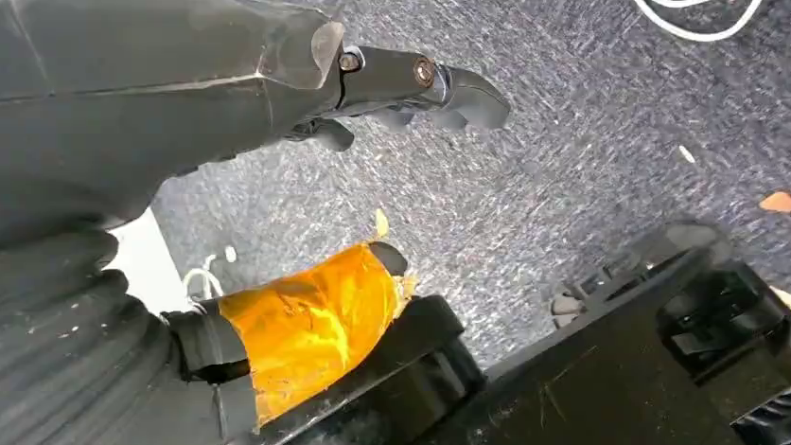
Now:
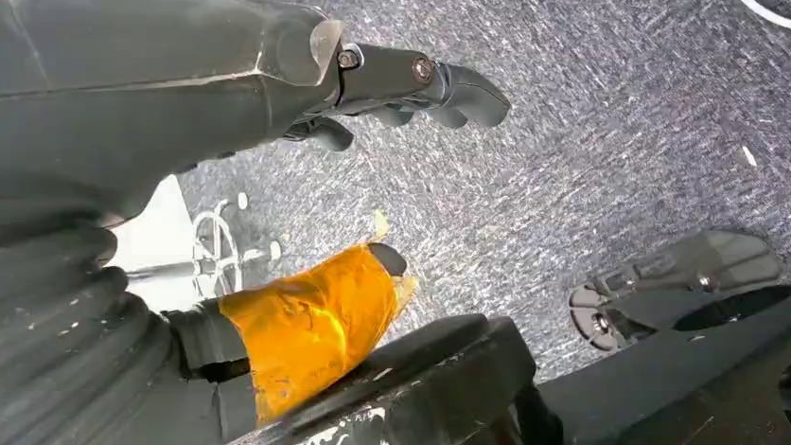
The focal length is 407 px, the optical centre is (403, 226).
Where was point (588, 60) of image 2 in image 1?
[534, 85]
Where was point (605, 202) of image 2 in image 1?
[569, 211]
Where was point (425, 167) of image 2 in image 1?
[401, 199]
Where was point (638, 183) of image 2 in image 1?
[595, 190]
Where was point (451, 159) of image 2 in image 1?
[424, 189]
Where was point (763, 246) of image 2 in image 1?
[713, 234]
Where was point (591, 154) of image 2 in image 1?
[550, 169]
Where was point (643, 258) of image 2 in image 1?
[612, 260]
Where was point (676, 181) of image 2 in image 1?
[628, 184]
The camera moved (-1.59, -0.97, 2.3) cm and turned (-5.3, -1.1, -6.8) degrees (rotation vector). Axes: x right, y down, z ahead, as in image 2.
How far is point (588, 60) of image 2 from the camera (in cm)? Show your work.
Match in image 1: (534, 85)
Lens distortion: small
With the camera's turn undone = (534, 85) rotated by (5.3, 1.1, 6.8) degrees = (566, 58)
Parallax in x = 566 - 588 = -22 px
Pixels from centre = 566 - 403 = 163 px
Depth = (focal length * move right - pixels from centre * move ahead) / parallax = (407 * (-1.59) - 163 * 2.3) / (-22) = (-647.13 - 374.9) / (-22) = -1022.03 / (-22) = 46.5 cm
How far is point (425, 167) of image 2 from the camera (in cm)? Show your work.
Match in image 1: (401, 199)
Lens distortion: small
With the camera's turn undone = (401, 199) rotated by (5.3, 1.1, 6.8) degrees = (414, 161)
Parallax in x = 414 - 425 = -11 px
Pixels from centre = 414 - 403 = 11 px
Depth = (focal length * move right - pixels from centre * move ahead) / parallax = (407 * (-1.59) - 11 * 2.3) / (-11) = (-647.13 - 25.3) / (-11) = -672.43 / (-11) = 61.1 cm
